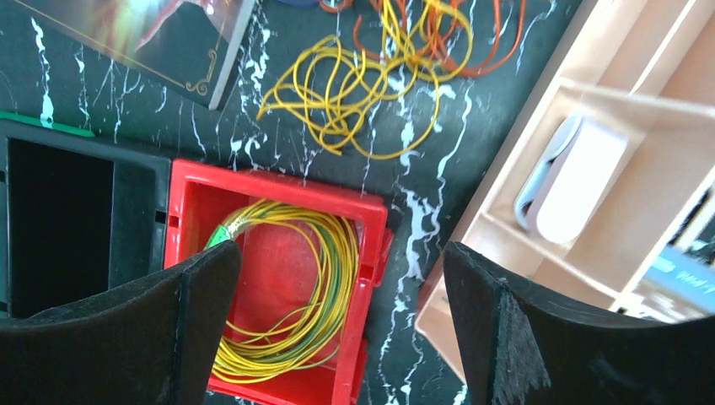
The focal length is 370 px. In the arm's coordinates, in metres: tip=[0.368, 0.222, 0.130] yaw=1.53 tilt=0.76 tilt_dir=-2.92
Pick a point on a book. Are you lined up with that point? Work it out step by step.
Book: pixel (172, 38)
Spot straight below the gripper: (359, 230)
Gap right in the image ≈ -0.150 m
Gap up in the image ≈ 0.121 m
Image right, in the arm's axes = (cos(yaw), sin(yaw)) = (cos(1.53), sin(1.53)) = (0.041, 0.999)
Image up, in the arm's axes = (-sin(yaw), cos(yaw)) = (-0.999, 0.041)
Move = gap right · image right + gap up · image up = -0.150 · (0.041, 0.999) + 0.121 · (-0.999, 0.041) = (-0.127, -0.145) m
New position = tip + move = (0.368, 0.222) + (-0.127, -0.145) = (0.241, 0.077) m
Distance to move = √((-0.127)² + (-0.145)²) = 0.193 m
Lined up (within 0.02 m)? 0.193 ≥ 0.02, so no
